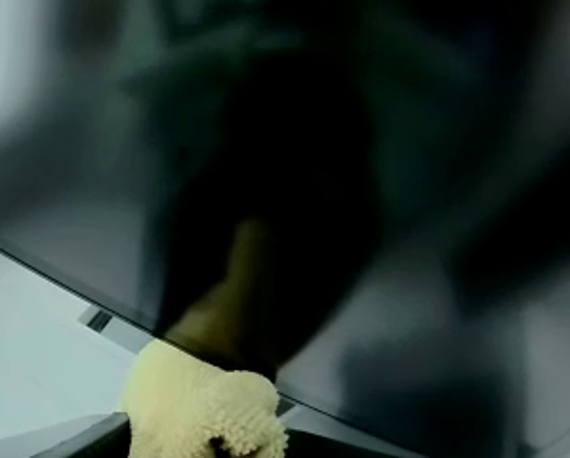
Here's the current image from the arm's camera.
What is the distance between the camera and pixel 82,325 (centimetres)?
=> About 170.5 cm.
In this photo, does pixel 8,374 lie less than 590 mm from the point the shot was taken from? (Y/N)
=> N.
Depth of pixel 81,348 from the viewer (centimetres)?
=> About 155.2 cm.
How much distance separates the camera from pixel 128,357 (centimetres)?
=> About 175.5 cm.
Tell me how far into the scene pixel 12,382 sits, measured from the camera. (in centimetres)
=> About 103.6 cm.
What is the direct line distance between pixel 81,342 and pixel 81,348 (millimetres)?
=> About 51 mm.
